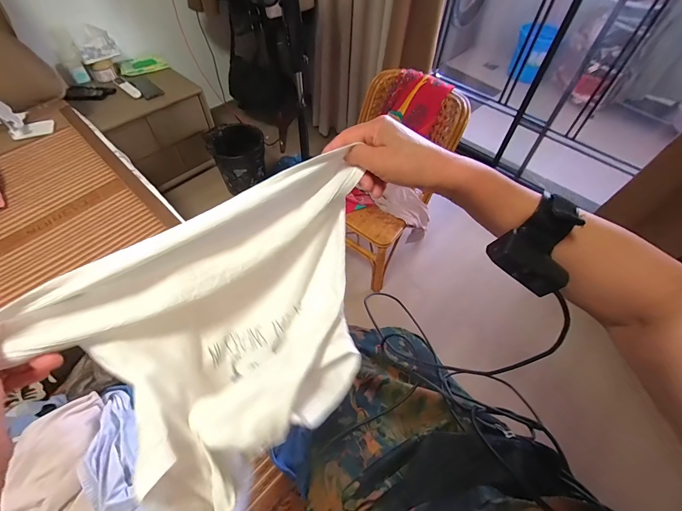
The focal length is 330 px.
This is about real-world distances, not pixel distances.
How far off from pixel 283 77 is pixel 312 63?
0.175 m

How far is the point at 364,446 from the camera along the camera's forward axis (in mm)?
493

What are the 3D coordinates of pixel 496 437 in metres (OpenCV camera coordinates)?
(0.191, 0.224, 0.398)

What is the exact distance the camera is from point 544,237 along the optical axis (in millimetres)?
295

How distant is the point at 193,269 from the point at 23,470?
44.2cm

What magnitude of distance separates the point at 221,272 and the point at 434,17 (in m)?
1.419

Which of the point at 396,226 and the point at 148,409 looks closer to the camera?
the point at 148,409

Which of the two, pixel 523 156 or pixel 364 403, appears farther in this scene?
pixel 523 156

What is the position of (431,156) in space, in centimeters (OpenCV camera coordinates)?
(8.5, -9.3, 30.6)

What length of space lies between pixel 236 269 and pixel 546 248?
0.294 meters

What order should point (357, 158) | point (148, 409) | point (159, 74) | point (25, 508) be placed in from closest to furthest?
point (148, 409), point (357, 158), point (25, 508), point (159, 74)

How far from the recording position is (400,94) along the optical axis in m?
1.108

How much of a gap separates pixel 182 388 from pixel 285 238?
0.580 ft

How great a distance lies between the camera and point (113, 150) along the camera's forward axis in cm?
102.4

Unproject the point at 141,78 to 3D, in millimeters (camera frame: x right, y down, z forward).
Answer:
(-861, -763, 1417)

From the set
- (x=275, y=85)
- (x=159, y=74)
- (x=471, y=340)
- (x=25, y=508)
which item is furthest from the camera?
(x=275, y=85)

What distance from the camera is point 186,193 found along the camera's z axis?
5.073ft

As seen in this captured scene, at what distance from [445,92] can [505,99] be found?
2.657 ft

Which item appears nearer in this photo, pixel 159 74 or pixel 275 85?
pixel 159 74

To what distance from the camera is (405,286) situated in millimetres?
1369

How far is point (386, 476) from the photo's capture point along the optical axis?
46.3 centimetres

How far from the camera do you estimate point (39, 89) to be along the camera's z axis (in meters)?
1.076

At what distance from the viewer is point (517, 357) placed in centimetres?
121.3
